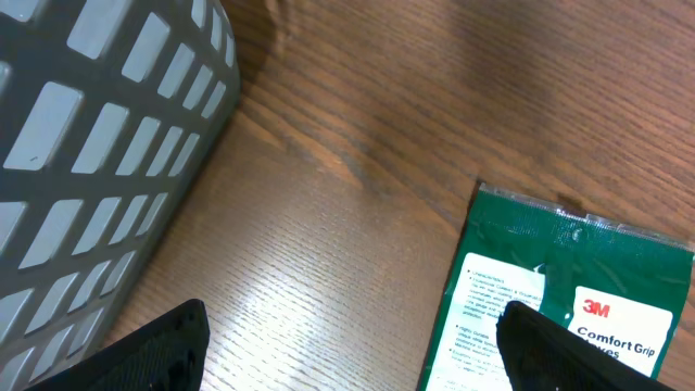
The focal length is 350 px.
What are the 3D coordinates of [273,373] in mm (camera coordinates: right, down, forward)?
(-52, 118, 233)

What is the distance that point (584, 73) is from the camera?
9.01 inches

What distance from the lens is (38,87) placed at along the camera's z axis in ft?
0.297

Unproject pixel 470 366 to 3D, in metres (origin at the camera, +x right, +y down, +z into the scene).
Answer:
(0.074, 0.105, 0.216)

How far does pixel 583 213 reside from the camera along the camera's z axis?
22.6cm

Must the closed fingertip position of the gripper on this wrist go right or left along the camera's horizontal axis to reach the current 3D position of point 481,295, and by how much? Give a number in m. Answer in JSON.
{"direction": "right", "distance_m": 0.082}

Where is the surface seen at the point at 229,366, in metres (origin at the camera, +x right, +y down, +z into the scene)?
(-0.081, 0.114, 0.235)

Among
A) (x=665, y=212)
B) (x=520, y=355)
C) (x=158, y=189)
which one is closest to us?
(x=520, y=355)

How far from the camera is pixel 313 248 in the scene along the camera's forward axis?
0.234 metres

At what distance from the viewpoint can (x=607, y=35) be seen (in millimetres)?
229

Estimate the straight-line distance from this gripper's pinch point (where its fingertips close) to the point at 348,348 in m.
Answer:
0.151

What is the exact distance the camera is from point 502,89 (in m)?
0.231

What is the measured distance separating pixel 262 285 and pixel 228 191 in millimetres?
67

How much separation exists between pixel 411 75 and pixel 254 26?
11.2cm

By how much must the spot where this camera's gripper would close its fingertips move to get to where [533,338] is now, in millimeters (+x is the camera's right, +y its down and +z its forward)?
(42, -2, -17)

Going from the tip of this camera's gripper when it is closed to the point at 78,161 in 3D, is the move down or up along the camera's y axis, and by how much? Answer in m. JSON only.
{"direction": "up", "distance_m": 0.045}

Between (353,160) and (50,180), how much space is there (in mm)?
159

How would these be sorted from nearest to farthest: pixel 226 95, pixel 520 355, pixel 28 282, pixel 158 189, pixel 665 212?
pixel 520 355 < pixel 28 282 < pixel 158 189 < pixel 226 95 < pixel 665 212

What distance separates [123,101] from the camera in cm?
12.0

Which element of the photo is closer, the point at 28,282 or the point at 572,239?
the point at 28,282

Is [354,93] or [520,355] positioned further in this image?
[354,93]

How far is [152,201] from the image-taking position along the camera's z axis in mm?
177

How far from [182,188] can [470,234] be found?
0.182 meters

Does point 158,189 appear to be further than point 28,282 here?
Yes

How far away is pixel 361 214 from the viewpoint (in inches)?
9.18

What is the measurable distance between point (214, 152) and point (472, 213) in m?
0.176

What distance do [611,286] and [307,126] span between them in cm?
21.5
